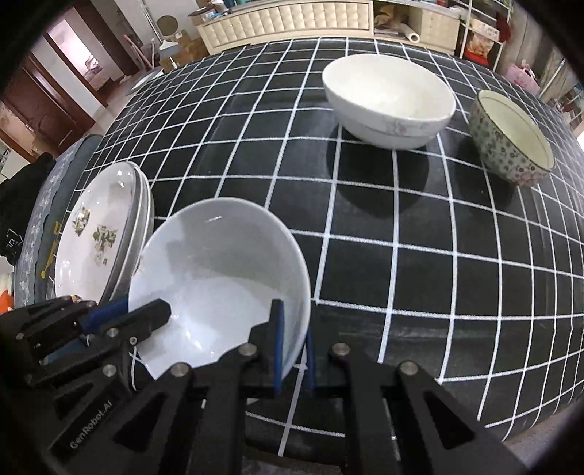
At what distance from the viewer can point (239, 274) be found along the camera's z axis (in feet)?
0.459

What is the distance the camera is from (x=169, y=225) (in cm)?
12.2

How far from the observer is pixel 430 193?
0.491ft

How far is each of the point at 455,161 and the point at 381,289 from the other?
141 millimetres

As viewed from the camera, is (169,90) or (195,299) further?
(169,90)

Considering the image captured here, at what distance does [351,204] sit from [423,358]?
122 millimetres

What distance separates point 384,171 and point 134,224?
20.1cm

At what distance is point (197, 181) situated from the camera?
0.196 metres

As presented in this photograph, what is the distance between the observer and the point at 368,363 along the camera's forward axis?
0.225 ft

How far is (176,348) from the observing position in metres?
0.117

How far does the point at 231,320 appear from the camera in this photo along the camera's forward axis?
5.32 inches

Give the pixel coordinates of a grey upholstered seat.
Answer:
(39, 205)

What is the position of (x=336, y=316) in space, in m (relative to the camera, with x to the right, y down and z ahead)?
(0.028, 0.044, 0.138)

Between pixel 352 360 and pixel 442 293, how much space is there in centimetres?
10.0

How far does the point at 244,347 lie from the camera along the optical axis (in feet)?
0.250

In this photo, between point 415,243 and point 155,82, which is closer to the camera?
point 415,243

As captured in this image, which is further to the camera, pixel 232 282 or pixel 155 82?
pixel 155 82

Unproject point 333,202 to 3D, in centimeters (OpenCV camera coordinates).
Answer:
(3.0, -3.4, 16.2)
